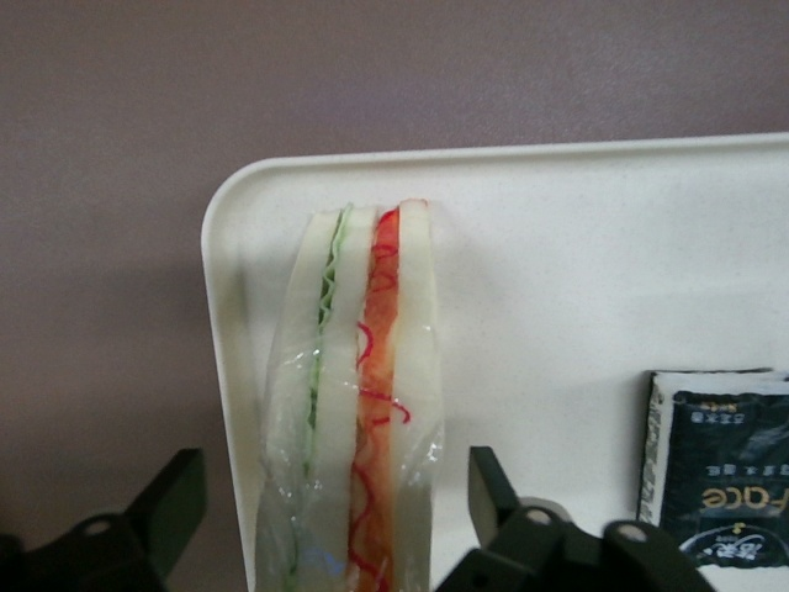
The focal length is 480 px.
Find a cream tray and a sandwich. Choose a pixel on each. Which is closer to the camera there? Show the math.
Cream tray: pixel (555, 246), depth ~ 19.2 cm
Sandwich: pixel (356, 395), depth ~ 13.7 cm
Compare the depths: 13.7 < 19.2
Closer: sandwich
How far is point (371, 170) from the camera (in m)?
0.191
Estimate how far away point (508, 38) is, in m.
0.179
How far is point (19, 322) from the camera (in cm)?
21.8
